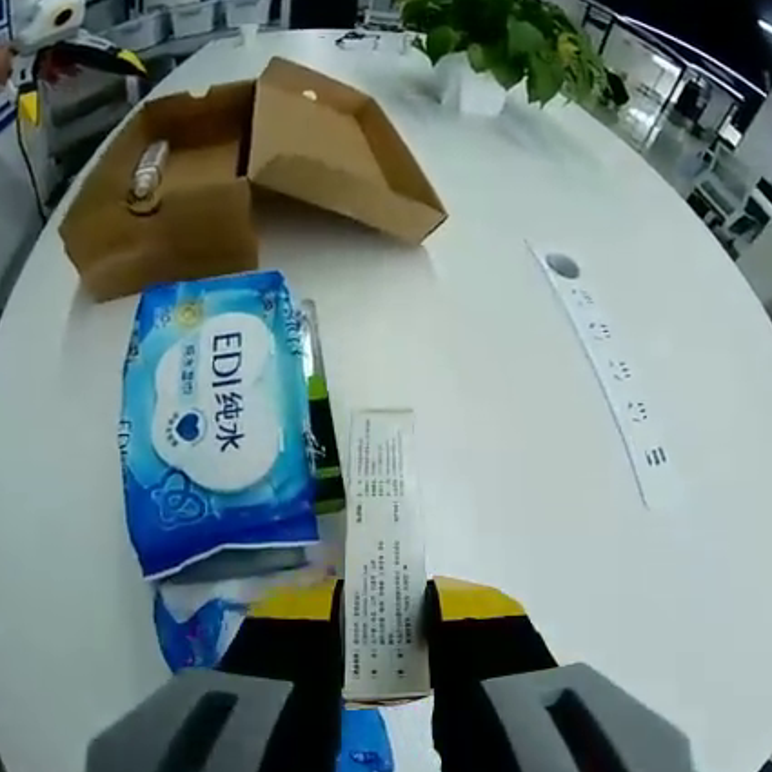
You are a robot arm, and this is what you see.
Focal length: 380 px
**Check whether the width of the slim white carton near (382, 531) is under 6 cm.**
Yes

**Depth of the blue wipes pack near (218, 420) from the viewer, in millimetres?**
189 mm

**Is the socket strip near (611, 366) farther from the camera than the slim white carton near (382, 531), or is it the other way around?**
The socket strip

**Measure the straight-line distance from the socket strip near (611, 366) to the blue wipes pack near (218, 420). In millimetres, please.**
310 mm

